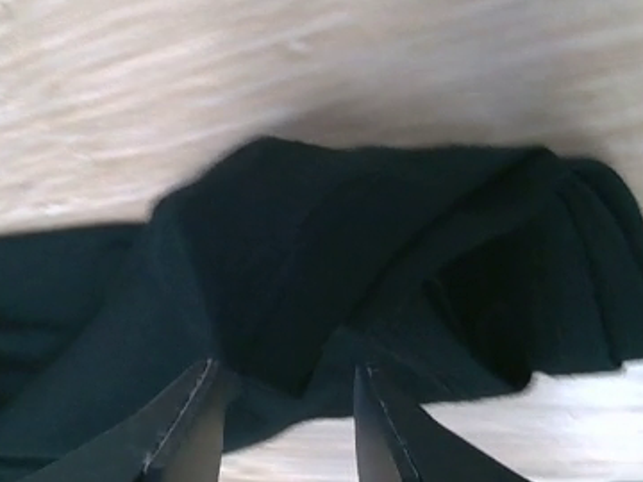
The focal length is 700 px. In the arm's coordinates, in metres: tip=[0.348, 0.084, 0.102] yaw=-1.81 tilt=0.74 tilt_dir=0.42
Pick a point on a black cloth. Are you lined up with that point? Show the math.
Black cloth: pixel (467, 270)
Going straight down, the gripper lands at: (381, 305)
Offset right in the image ≈ 0.017 m
Offset up in the image ≈ 0.006 m
Image right, in the arm's axes = (cos(yaw), sin(yaw)) = (cos(-1.81), sin(-1.81)) = (-0.237, -0.972)
Image up, in the arm's axes = (-sin(yaw), cos(yaw)) = (0.972, -0.237)
Move = offset right × image right + offset up × image up = 0.017 × (-0.237, -0.972) + 0.006 × (0.972, -0.237) = (0.002, -0.018) m
Target = tip + move = (0.348, 0.084) + (0.002, -0.018) = (0.350, 0.066) m
Length of the move = √(0.002² + (-0.018)²) = 0.018 m
Lined up (within 0.02 m)? 0.018 < 0.02, so yes
